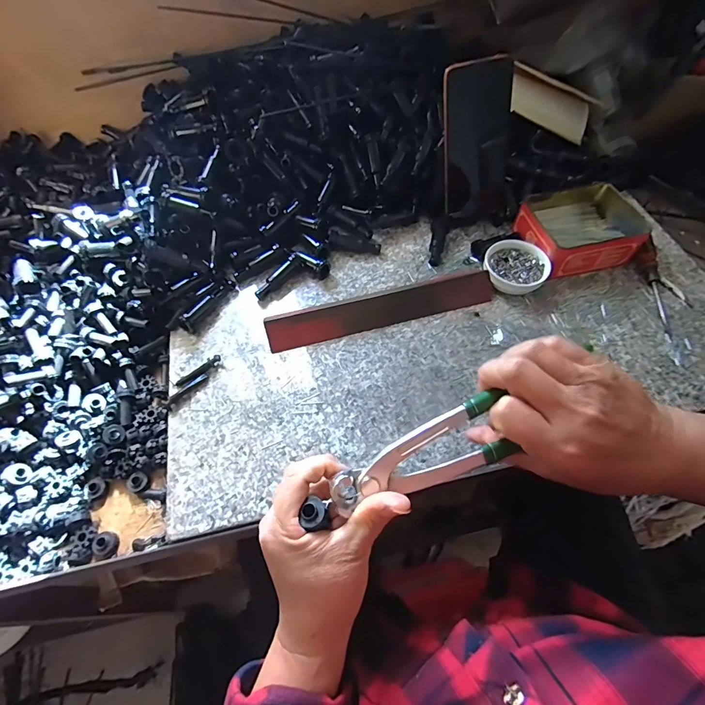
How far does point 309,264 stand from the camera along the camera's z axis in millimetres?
474

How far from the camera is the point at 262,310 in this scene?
465mm

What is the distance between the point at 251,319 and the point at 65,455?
226 mm

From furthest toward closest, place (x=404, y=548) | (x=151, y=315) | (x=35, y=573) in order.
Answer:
1. (x=404, y=548)
2. (x=151, y=315)
3. (x=35, y=573)

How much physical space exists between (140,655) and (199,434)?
0.931 meters

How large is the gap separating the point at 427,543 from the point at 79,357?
90.9cm

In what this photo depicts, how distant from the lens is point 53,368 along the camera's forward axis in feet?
1.280

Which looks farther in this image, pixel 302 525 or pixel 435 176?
pixel 435 176

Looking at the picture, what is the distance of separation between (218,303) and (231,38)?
0.397 meters

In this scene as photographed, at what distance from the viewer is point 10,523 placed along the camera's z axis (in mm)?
335

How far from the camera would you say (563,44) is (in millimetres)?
574

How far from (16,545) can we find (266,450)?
0.743 ft

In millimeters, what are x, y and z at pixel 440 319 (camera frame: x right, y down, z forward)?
(101, -38, 447)

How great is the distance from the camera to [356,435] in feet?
1.229

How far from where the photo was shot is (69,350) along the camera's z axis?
405 millimetres

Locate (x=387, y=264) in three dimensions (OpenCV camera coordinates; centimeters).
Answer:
(4.5, -11.3, 49.6)

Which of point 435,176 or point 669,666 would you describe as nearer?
point 669,666

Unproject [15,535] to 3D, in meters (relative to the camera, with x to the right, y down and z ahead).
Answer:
(-0.293, 0.159, 0.338)

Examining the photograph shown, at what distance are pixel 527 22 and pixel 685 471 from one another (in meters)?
0.611

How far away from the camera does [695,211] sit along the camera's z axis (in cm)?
57.9

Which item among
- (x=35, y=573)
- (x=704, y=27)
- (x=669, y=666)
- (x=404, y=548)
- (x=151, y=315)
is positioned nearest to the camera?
(x=669, y=666)

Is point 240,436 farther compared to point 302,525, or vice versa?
point 240,436

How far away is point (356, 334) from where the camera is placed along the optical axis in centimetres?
43.9
